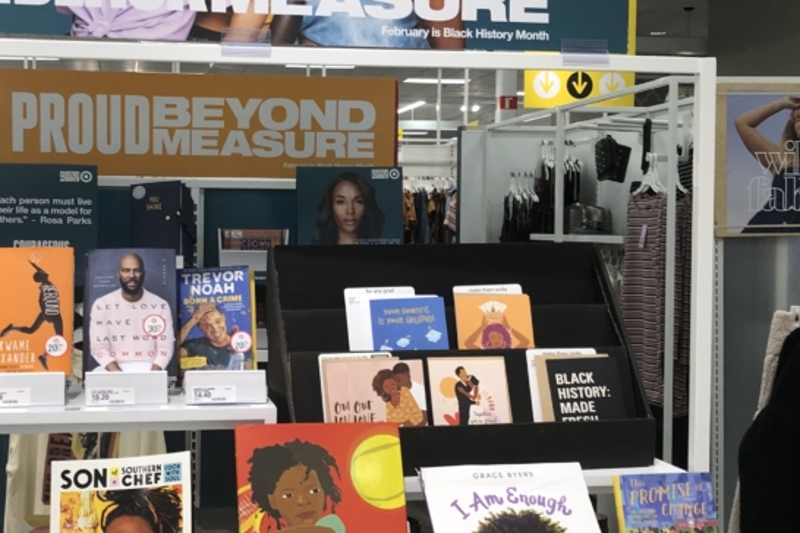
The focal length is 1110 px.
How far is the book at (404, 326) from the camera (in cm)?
211.5
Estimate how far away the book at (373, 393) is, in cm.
199.0
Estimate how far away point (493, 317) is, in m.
2.139
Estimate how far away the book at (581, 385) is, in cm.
203.5
